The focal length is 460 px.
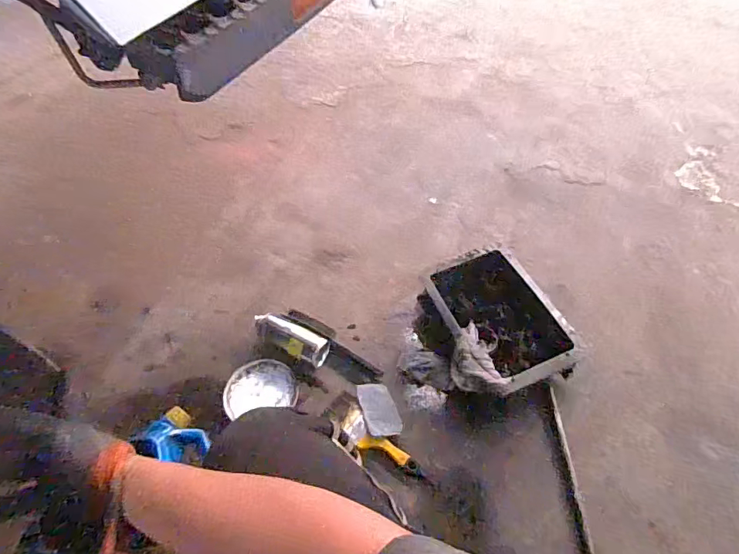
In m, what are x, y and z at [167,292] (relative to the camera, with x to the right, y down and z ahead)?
(-0.491, 0.037, 1.121)

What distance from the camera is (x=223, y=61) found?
417 millimetres

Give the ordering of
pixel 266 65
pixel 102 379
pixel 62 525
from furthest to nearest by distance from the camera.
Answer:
pixel 266 65
pixel 102 379
pixel 62 525

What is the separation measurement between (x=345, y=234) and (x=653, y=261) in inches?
31.12

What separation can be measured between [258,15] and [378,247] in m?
0.800

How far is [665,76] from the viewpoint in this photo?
1.613 meters

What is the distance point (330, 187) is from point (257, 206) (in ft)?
0.710

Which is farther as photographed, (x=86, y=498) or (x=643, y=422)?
(x=643, y=422)

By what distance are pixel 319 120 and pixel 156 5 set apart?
1.220m

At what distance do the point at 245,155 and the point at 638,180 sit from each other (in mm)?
1168

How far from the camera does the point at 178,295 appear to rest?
1.118m

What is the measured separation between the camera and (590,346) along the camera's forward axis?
100.9 cm

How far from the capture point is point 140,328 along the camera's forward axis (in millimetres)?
1074

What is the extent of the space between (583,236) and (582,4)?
142.2 cm

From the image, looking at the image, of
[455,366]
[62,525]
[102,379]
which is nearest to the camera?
[62,525]

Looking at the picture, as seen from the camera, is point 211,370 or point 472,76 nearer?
point 211,370

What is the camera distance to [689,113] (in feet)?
4.886

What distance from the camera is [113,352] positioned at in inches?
40.51

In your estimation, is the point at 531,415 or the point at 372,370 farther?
the point at 372,370

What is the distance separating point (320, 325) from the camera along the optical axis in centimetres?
106.6

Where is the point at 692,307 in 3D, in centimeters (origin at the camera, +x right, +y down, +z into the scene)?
(75.5, 7.1, 107.7)

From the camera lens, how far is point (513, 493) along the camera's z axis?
0.840 metres

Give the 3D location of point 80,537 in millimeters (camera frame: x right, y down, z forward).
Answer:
(-257, 231, 409)
